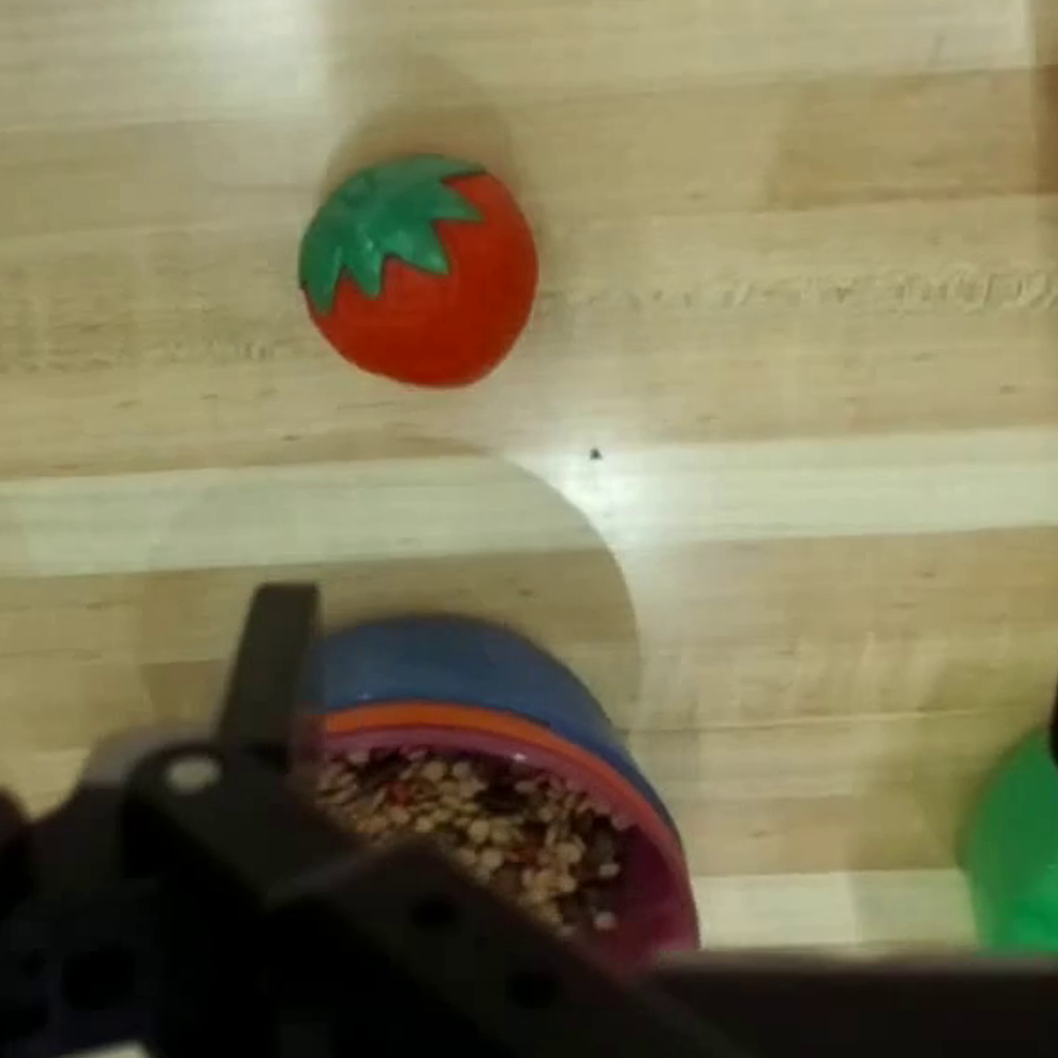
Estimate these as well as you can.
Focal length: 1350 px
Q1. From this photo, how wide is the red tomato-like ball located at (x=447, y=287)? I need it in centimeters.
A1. About 4.4 centimeters.

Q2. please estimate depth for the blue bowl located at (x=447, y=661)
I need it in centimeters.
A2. The blue bowl located at (x=447, y=661) sits about 29.6 centimeters away.

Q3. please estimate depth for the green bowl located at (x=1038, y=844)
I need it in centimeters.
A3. Around 31.6 centimeters.

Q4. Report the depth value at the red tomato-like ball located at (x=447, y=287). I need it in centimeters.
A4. Somewhere near 23.7 centimeters.

